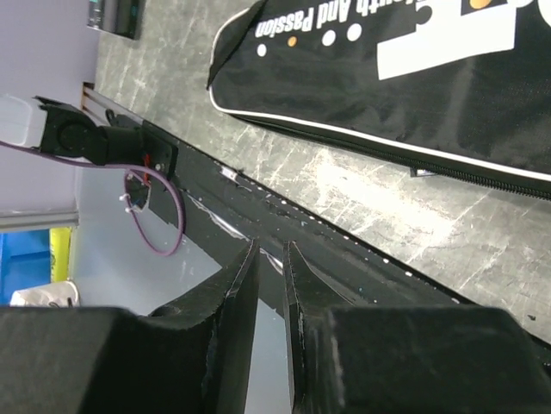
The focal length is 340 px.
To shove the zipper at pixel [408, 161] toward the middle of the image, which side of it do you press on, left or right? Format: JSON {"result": "right"}
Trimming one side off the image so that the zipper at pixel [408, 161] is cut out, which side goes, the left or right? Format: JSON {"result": "right"}
